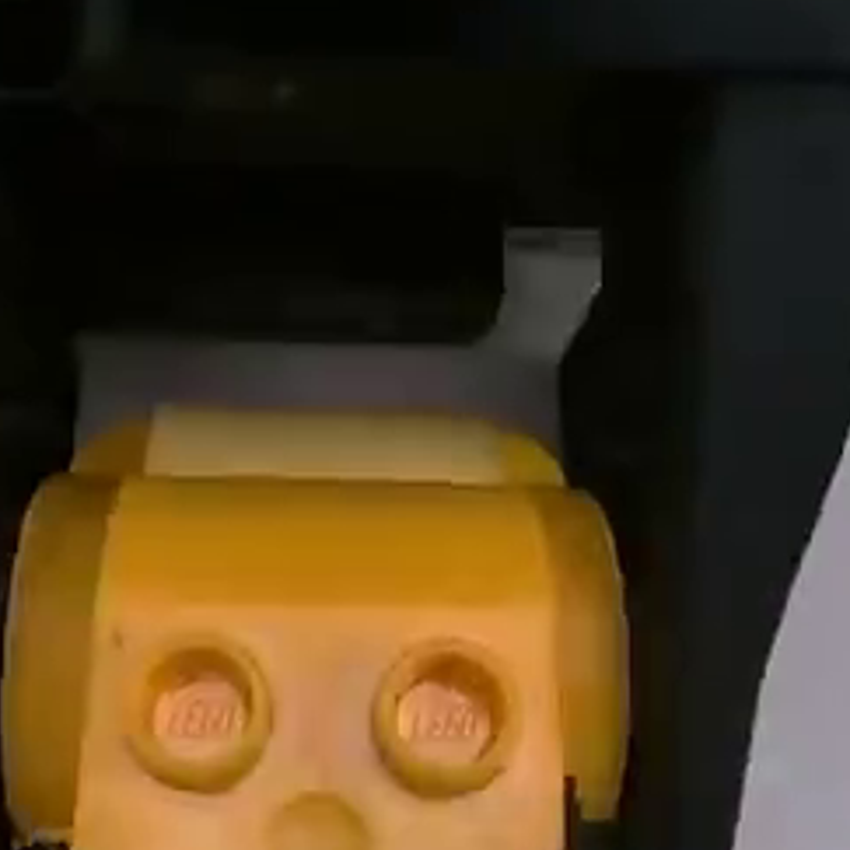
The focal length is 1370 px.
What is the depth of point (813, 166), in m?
0.108
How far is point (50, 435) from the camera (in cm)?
13.8
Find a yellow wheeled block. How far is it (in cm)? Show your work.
Location: (320, 659)
Edge pixels: (22, 825), (561, 825)
Size in the image = 561 - 22 = 539 px
True size ~ 4.0 cm
Depth = focal length * true size / size in the image = 1370 * 4.0 / 539 = 10.2 cm
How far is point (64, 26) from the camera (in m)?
0.114
